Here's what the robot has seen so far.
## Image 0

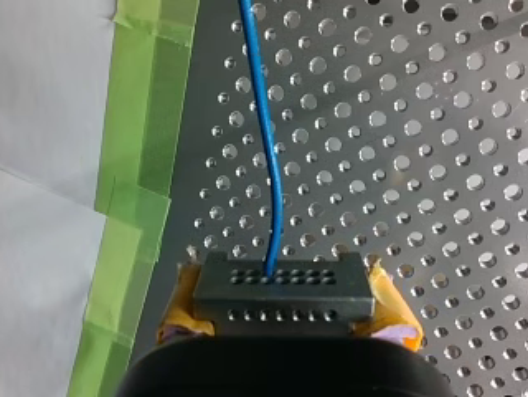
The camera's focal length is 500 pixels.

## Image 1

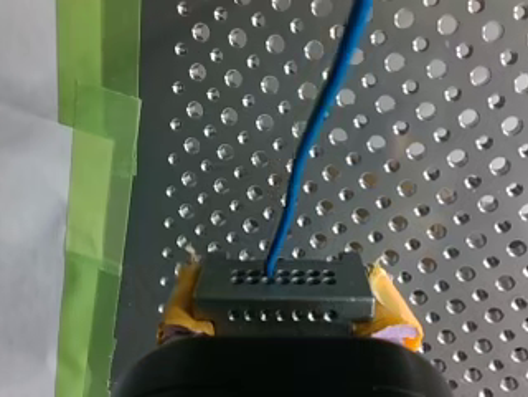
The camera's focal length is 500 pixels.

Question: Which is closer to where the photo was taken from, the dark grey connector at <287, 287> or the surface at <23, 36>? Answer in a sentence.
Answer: That's the dark grey connector at <287, 287>.

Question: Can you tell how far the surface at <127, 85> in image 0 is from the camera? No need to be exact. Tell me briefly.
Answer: 0.31 meters, roughly.

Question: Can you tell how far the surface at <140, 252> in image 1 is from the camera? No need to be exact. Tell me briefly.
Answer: Roughly 0.31 meters from the viewpoint.

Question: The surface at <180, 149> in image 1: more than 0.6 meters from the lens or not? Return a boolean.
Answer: False

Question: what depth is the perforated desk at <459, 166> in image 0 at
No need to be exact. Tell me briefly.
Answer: 0.27 meters from the camera.

